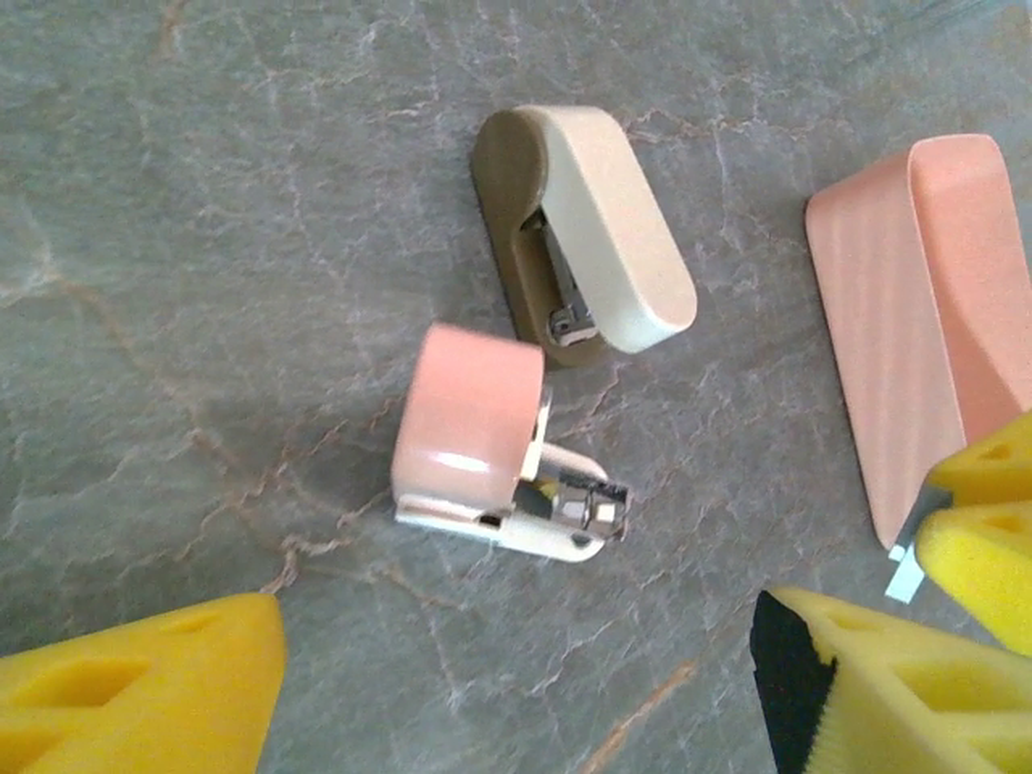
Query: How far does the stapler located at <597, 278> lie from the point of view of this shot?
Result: 5.7 in
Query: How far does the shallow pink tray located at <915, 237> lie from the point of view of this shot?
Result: 9.2 in
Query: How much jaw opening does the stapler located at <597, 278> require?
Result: 1.7 in
